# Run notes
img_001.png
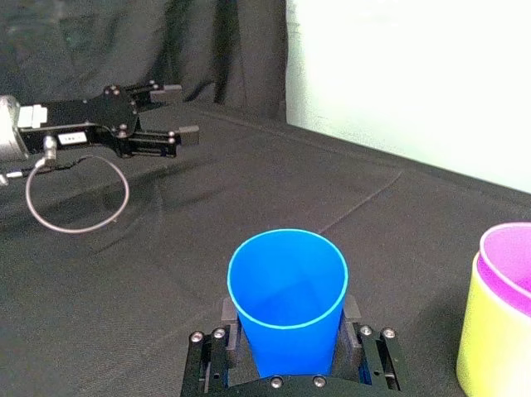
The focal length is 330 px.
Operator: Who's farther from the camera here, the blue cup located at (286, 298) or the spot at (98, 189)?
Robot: The spot at (98, 189).
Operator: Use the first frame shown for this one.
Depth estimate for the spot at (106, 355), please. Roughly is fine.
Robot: Around 23 cm.
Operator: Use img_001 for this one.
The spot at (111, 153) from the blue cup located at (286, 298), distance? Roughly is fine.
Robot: Around 47 cm.
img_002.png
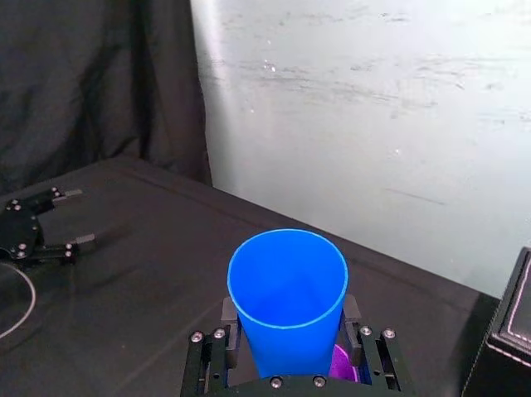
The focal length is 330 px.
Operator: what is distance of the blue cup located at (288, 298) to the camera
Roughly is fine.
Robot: Around 19 cm.
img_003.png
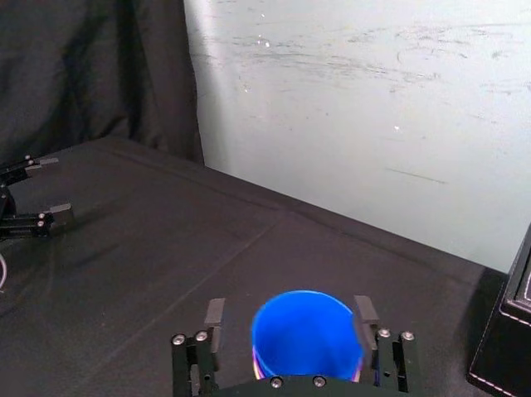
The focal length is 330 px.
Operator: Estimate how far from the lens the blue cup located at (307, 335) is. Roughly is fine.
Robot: Around 23 cm.
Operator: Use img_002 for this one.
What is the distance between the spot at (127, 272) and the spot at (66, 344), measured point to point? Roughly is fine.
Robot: Around 12 cm.
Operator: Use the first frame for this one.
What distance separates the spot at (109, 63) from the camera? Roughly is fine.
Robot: Around 66 cm.
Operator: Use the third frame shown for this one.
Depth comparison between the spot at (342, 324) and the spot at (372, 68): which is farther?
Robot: The spot at (372, 68).
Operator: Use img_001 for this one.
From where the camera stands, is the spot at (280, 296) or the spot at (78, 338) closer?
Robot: The spot at (280, 296).
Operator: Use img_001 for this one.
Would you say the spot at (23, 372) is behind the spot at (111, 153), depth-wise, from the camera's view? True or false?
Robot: False.
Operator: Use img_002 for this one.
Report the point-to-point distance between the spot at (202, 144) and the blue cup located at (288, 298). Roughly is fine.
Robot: Around 74 cm.
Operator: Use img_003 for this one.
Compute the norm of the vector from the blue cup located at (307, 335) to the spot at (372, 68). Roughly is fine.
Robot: Around 54 cm.
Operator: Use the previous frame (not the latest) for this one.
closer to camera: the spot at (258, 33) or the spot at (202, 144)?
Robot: The spot at (258, 33).
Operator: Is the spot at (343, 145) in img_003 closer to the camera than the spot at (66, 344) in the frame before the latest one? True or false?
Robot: False.
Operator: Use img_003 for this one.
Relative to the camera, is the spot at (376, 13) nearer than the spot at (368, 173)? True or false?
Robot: True.
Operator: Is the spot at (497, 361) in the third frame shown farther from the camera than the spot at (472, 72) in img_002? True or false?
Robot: False.
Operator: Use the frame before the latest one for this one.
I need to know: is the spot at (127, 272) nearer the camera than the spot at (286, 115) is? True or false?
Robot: True.
